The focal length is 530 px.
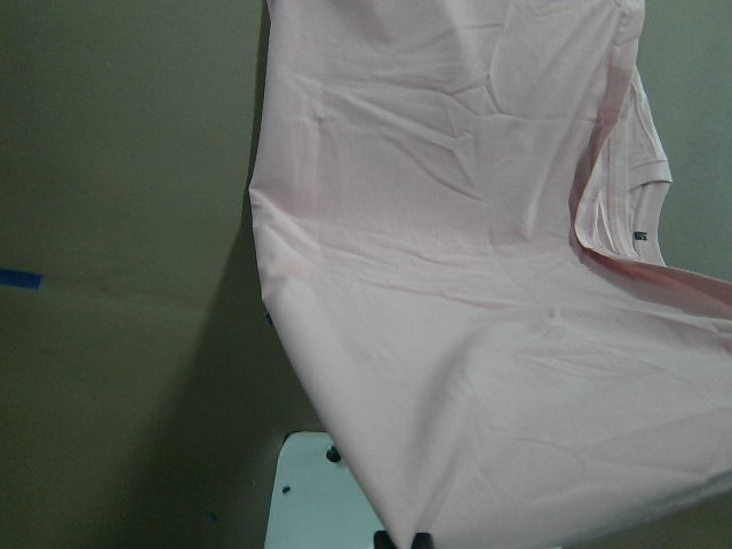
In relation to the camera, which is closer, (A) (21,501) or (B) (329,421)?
(B) (329,421)

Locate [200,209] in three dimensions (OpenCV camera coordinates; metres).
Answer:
(-0.115, -0.047, 0.369)

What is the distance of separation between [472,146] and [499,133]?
0.091ft

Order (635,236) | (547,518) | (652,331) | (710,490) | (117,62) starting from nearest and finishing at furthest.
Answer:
(547,518) → (710,490) → (117,62) → (652,331) → (635,236)

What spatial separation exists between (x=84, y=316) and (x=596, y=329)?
357 millimetres

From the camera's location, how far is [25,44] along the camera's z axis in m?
0.329

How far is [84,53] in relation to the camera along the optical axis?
0.339m

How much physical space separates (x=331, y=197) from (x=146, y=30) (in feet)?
0.533

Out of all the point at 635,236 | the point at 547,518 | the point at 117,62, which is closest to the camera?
the point at 547,518

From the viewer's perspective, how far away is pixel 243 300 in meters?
0.383

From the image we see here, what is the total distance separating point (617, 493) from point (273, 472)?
24.8cm

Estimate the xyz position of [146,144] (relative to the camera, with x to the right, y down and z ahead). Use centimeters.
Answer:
(-14.7, -8.9, 35.5)

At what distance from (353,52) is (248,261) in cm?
17.1

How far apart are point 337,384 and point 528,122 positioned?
30.4 cm

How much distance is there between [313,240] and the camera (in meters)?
0.379

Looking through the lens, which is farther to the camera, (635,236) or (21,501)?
(635,236)

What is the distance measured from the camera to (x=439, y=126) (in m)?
0.413

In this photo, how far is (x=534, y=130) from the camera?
44.1cm

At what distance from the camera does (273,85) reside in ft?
1.226

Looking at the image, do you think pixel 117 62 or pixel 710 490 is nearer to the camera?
pixel 710 490

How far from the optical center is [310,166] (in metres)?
0.382

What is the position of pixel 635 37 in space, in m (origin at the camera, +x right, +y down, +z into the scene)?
(0.236, -0.211, 0.465)

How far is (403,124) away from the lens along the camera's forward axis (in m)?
0.404
